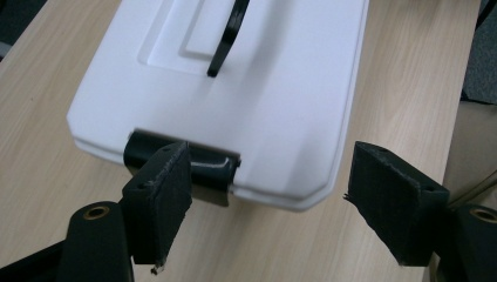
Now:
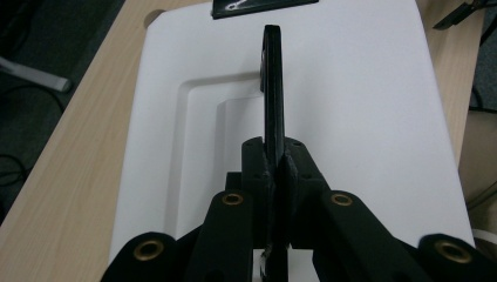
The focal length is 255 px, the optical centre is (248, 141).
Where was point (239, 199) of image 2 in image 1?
on the gripper
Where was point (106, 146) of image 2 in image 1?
[43, 109]
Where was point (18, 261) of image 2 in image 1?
out of view
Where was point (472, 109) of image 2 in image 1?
[466, 97]
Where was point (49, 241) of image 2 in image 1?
out of view
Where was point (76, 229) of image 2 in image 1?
out of view
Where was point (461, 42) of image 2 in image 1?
[458, 12]
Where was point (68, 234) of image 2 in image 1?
out of view
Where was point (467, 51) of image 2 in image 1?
[465, 21]
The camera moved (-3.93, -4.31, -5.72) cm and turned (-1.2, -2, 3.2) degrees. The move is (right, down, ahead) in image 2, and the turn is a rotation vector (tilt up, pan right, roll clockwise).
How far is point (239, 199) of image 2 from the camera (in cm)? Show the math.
Same point in image 1: it moves with the camera, so can't triangulate
Estimated depth ≈ 7.4 cm
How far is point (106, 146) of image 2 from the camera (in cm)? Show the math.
Same point in image 1: (43, 109)
Lens distortion: small
With the camera's turn undone = (43, 109) rotated by (1.2, 2, -3.2) degrees = (55, 115)
Disparity in x = 55 − 106 = -51 px
Pixels from centre = 55 − 248 = -193 px
Depth = (focal length × move right − pixels from centre × move ahead) / disparity = (255 × (-3.93) − (-193) × (-5.72)) / (-51) = (-1002.15 − 1103.96) / (-51) = -2106.11 / (-51) = 41.3 cm
